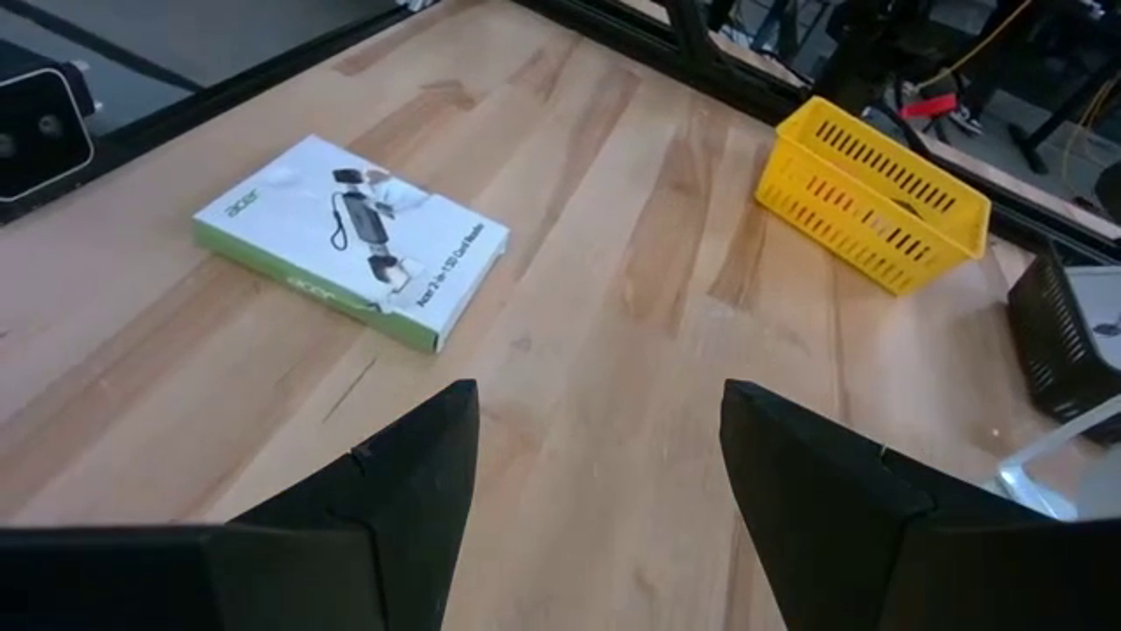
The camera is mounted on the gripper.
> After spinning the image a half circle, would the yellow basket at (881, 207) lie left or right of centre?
left
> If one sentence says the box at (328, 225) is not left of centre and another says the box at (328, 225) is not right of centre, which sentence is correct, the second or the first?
the second
